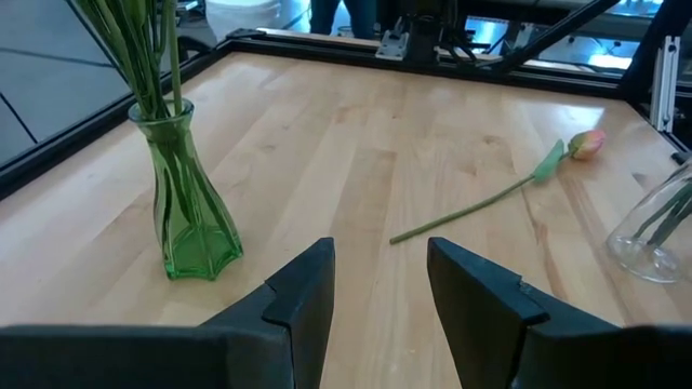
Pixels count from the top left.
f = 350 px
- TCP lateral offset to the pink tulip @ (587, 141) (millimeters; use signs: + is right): 285
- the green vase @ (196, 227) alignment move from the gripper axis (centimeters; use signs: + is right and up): (-12.1, -5.0)
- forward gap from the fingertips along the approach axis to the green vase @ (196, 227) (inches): 5.2
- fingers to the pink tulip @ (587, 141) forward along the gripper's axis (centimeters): 33.3
